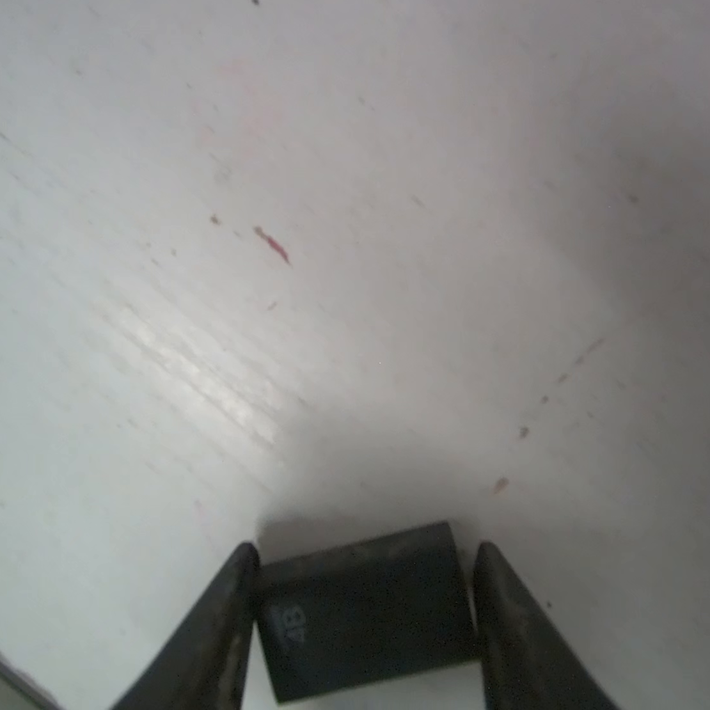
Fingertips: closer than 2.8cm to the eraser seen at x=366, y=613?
yes

